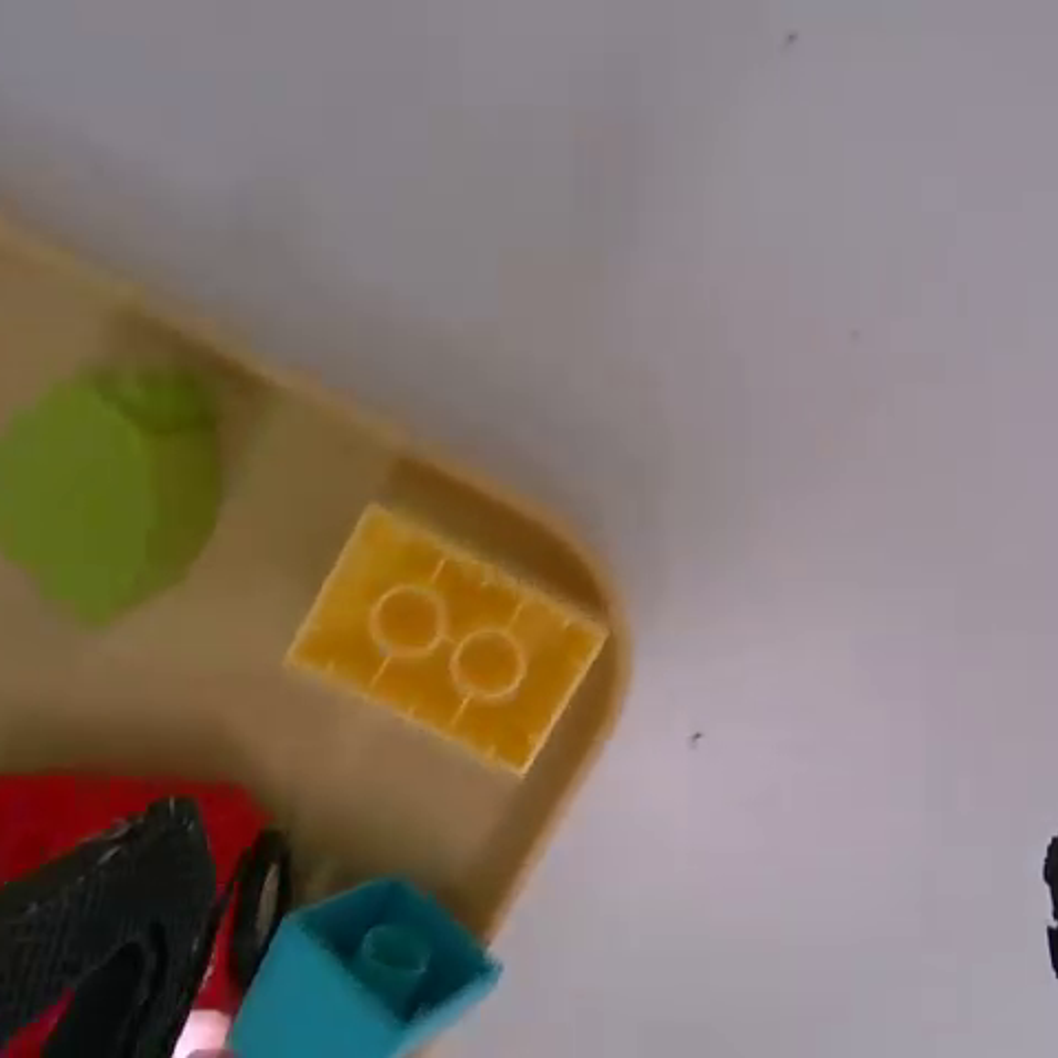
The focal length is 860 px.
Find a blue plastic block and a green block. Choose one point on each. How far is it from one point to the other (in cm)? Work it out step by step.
Blue plastic block: pixel (336, 990), depth: about 15.2 cm
Green block: pixel (98, 490), depth: about 13.6 cm
Difference in the image plane: about 9.4 cm
Depth difference = 15.2 - 13.6 = 1.6 cm
Straight-line distance = sqrt(difference in the image plane^2 + depth difference^2) = sqrt(9.4^2 + 1.6^2) = 9.5 cm
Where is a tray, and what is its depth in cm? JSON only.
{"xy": [179, 688], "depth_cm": 17.4}
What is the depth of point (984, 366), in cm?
18.1
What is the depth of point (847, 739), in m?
0.19
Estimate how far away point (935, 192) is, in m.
0.17
